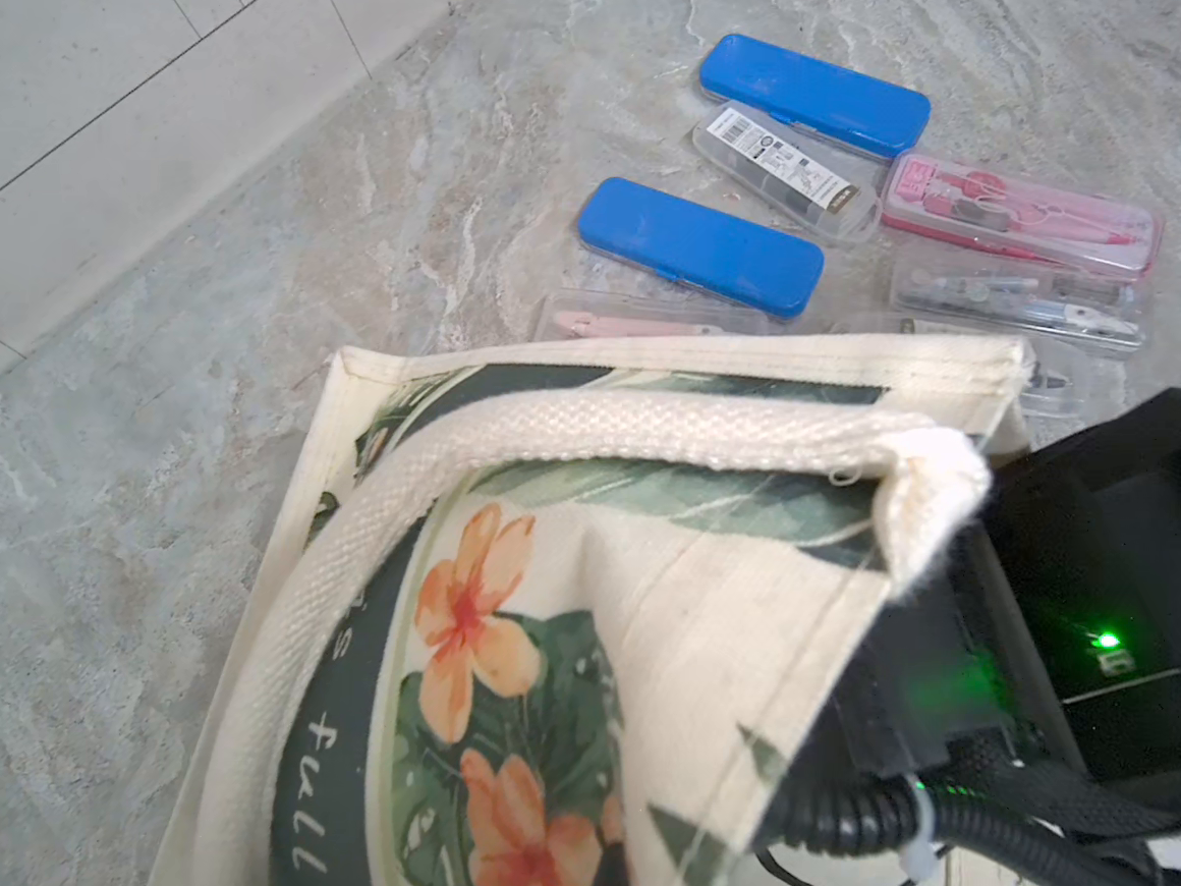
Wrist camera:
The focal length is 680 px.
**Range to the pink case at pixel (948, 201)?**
I'd say 42.7 centimeters.

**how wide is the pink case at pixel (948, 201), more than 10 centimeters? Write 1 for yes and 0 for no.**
0

